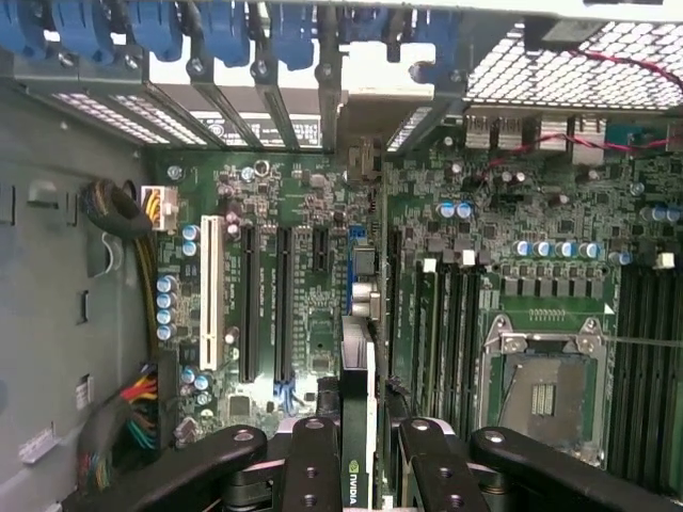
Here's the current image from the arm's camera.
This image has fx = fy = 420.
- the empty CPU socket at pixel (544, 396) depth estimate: 25.2 cm
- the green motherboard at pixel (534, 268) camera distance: 24.8 cm
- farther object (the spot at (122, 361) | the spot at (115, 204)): the spot at (122, 361)
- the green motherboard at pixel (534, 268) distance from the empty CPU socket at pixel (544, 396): 7.8 cm
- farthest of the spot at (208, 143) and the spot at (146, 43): the spot at (208, 143)
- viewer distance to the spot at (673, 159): 24.7 cm
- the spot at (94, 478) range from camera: 17.9 cm
